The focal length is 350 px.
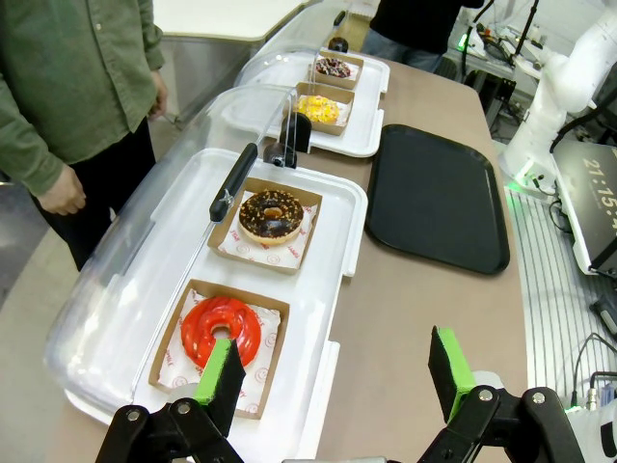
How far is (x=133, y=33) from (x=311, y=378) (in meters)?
0.67

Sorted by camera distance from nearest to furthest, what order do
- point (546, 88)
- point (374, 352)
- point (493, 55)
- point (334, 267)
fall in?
point (374, 352), point (334, 267), point (546, 88), point (493, 55)

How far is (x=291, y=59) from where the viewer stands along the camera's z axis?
57.2 cm

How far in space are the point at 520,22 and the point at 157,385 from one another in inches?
120.22

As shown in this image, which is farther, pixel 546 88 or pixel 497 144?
pixel 497 144

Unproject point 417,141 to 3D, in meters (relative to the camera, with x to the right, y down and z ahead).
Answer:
(0.239, -0.208, 0.718)

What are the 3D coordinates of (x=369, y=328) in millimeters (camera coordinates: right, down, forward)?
(81, 121, 446)

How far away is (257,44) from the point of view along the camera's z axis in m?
1.03

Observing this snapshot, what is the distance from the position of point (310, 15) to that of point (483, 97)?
4.822 feet

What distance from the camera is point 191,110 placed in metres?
1.97

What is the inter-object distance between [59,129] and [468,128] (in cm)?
91.2

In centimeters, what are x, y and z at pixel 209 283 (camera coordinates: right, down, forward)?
(-12.2, 5.7, 41.6)

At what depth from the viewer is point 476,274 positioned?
52.0 cm

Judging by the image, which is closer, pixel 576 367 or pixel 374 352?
pixel 374 352

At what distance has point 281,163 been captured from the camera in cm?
55.1

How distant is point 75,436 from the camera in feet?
0.99

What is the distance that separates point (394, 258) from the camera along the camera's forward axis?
0.52 m

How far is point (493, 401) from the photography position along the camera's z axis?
0.274 ft

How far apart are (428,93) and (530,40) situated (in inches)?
77.15

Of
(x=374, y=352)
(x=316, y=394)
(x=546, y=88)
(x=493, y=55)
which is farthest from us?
(x=493, y=55)

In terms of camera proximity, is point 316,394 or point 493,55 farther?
point 493,55

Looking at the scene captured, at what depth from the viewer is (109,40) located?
1.597ft

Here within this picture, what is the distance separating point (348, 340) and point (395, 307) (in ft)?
0.28
